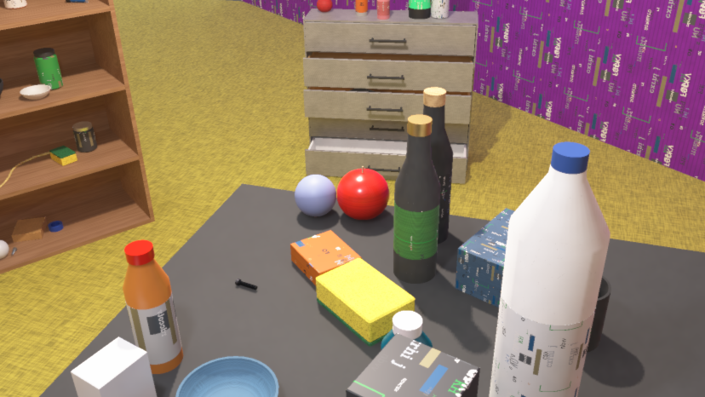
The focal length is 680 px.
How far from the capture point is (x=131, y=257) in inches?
28.22

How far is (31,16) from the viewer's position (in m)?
2.090

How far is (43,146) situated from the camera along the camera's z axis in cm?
254.0

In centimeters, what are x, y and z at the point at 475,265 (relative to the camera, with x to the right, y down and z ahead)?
(15.9, 8.6, 87.6)

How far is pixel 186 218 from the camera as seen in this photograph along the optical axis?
261.8 cm

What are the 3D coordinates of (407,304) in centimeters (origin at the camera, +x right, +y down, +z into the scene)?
(6.7, 13.0, 83.2)

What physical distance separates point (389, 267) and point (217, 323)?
9.95 inches

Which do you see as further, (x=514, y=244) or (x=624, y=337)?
(x=624, y=337)

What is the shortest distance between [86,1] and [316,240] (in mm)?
1663

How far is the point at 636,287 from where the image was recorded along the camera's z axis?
91.3cm

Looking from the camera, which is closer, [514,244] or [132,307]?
[514,244]

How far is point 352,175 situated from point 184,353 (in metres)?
0.378

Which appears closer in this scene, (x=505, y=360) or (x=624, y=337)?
(x=505, y=360)

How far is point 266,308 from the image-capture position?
886 mm

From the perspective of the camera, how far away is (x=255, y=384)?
0.757 meters

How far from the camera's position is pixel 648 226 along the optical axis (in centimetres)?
251.8

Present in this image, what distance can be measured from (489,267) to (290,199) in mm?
396
